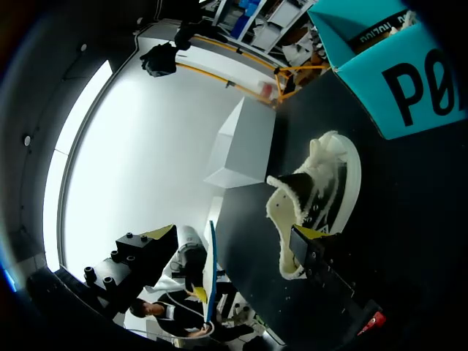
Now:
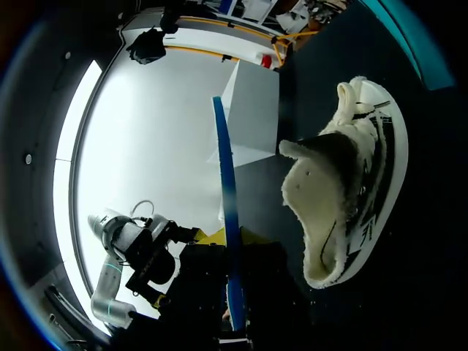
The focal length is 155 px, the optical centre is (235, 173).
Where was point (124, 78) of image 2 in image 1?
[133, 84]
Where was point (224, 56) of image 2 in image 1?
[228, 82]
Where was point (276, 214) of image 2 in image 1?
[260, 229]
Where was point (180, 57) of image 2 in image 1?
[189, 76]
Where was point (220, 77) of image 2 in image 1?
[222, 101]
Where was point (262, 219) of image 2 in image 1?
[248, 233]
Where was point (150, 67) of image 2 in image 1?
[159, 80]
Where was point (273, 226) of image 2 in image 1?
[256, 238]
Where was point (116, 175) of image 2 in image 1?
[111, 179]
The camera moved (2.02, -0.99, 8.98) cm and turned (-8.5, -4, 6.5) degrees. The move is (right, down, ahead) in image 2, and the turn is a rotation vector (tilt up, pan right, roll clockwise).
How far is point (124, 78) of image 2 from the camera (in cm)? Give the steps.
Match in image 1: (133, 84)
Lens distortion: too large to triangulate
Estimated depth ≈ 128.3 cm
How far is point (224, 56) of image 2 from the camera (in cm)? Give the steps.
Match in image 1: (228, 82)
Lens distortion: too large to triangulate
Estimated depth ≈ 109.1 cm
